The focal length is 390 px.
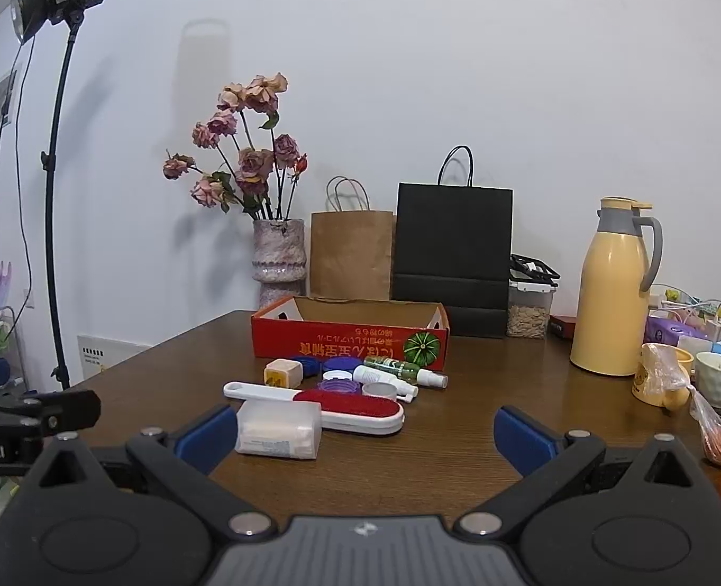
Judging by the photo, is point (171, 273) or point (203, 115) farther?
point (171, 273)

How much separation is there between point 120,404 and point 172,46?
3.773 ft

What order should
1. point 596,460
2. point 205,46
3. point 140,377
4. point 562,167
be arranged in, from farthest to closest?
point 205,46
point 562,167
point 140,377
point 596,460

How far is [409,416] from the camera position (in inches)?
18.35

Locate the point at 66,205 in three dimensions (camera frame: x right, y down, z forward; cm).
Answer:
(-112.8, -35.3, 117.8)

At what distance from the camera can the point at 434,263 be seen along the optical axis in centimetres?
84.6

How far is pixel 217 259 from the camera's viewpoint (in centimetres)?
107.4

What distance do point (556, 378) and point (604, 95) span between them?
30.24 inches

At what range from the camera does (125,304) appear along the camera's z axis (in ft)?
3.849

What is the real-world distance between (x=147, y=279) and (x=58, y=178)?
663 mm

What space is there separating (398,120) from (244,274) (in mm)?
581

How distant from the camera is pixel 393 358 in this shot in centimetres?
63.0

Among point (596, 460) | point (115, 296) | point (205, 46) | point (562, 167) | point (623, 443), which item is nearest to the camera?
point (596, 460)

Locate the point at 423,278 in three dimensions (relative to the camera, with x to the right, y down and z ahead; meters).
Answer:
(0.137, -0.032, 0.854)

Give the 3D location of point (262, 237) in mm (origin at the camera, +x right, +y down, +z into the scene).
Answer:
(-229, -132, 899)

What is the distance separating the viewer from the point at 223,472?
1.085 feet

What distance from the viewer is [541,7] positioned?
783mm

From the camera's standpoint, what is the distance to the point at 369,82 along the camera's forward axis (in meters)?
0.917

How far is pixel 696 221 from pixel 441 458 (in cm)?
102.6

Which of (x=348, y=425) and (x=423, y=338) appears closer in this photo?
(x=348, y=425)

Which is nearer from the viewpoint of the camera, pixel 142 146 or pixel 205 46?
pixel 205 46

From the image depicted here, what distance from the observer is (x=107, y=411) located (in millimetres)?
424

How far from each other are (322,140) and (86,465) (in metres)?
1.002
